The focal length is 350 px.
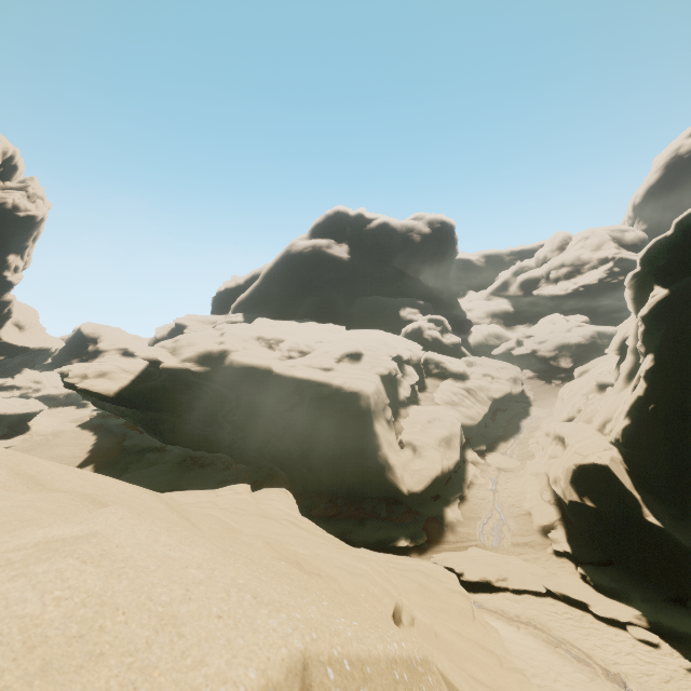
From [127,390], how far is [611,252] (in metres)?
80.3

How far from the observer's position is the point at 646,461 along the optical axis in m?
18.4

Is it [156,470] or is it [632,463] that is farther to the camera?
[156,470]

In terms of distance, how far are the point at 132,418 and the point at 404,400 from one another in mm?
28608

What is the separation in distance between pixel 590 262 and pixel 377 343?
58273mm

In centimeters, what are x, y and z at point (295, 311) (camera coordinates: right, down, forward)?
(-945, -640, 6506)

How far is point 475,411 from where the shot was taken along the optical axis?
1377 inches

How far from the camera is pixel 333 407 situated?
89.6ft

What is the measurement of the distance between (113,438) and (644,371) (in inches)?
2471

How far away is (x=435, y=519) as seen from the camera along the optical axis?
22.9m

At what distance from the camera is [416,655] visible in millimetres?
967

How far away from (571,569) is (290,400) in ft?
70.0

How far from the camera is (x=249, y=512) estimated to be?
841 cm

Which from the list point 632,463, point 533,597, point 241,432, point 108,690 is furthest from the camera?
point 241,432

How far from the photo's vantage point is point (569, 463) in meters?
20.6

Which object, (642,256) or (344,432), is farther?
(344,432)

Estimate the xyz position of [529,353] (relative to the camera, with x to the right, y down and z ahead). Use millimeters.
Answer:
(28389, 1249, 53281)

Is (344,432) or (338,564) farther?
(344,432)

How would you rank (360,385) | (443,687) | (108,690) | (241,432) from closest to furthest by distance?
(108,690)
(443,687)
(360,385)
(241,432)

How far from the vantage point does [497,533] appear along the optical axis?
22.0 metres

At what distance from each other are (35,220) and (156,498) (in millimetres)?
77811

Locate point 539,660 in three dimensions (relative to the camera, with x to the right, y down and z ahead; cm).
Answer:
(701, 1138, 1249)

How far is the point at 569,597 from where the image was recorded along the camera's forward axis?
1655 cm
